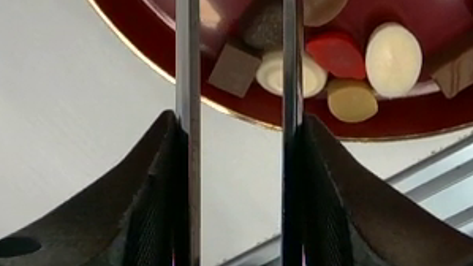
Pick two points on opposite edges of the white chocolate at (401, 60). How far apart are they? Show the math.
Real size ≈ 2.7 cm
Opposite edges: (366, 60), (421, 60)
Size in the image = 421 − 366 = 55 px
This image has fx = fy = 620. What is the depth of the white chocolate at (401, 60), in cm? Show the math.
Distance = focal length × real size / size in the image = 620 × 2.7 / 55 = 30.4 cm
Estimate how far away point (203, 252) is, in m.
0.390
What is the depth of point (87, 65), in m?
0.336
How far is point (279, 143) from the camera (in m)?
0.351
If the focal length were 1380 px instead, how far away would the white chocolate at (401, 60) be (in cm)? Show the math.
Distance = focal length × real size / size in the image = 1380 × 2.7 / 55 = 67.7 cm
